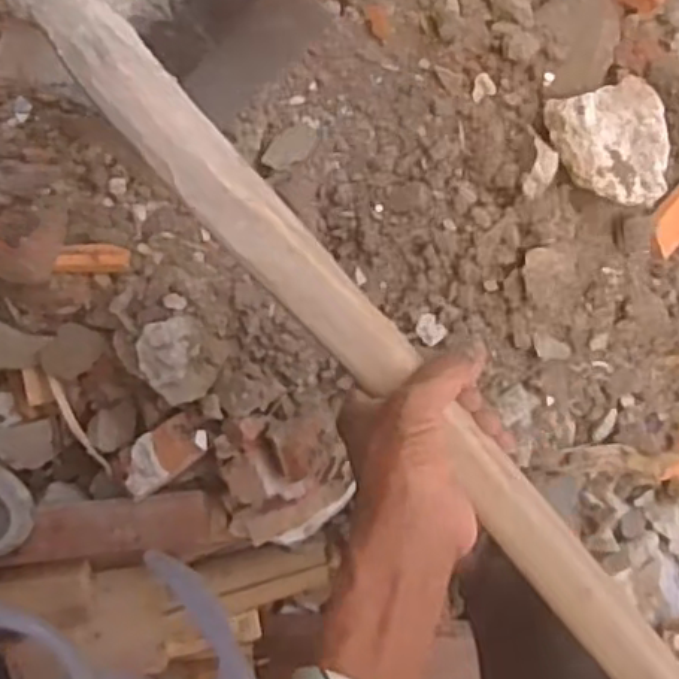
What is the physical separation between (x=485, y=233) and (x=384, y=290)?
107 millimetres

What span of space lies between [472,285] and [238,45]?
30.5 cm

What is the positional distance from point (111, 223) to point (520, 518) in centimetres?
49.1

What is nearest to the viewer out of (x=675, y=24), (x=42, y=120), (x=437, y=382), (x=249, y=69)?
(x=437, y=382)

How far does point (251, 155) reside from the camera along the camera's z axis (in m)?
0.806

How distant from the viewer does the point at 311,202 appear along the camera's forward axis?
0.834 meters

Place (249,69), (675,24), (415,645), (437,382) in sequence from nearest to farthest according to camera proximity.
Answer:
(415,645) < (437,382) < (249,69) < (675,24)

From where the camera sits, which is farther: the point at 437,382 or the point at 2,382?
the point at 2,382

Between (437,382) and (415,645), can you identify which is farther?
(437,382)

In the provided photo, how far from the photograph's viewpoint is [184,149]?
460 mm

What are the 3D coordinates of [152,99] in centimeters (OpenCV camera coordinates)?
(-9.8, -12.6, 46.0)

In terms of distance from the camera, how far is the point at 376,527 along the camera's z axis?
0.432 m

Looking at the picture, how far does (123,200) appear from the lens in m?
0.813

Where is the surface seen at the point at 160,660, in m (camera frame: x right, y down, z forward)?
(-0.186, 0.331, 0.964)

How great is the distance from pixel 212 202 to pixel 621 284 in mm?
551

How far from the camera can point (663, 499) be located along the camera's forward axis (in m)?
1.160

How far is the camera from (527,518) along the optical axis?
1.586 ft

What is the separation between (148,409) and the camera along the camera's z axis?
91.3 centimetres

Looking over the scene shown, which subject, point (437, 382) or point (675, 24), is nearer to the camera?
point (437, 382)

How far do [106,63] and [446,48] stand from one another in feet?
1.435

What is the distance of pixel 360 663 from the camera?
1.341 feet

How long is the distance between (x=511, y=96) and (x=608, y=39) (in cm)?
12.3

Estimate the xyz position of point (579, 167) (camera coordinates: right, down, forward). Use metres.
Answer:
(0.213, -0.153, 0.770)
